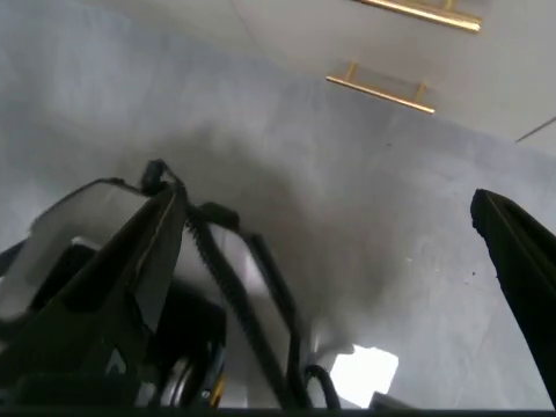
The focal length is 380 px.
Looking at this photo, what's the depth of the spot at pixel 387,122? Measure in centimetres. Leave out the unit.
66.6
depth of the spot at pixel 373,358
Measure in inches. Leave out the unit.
26.7
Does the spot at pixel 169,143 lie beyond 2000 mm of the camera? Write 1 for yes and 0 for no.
0
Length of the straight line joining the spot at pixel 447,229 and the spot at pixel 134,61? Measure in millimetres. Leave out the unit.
700
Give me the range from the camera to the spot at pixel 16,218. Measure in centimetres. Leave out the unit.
87.9
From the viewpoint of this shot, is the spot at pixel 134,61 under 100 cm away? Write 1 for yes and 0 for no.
1
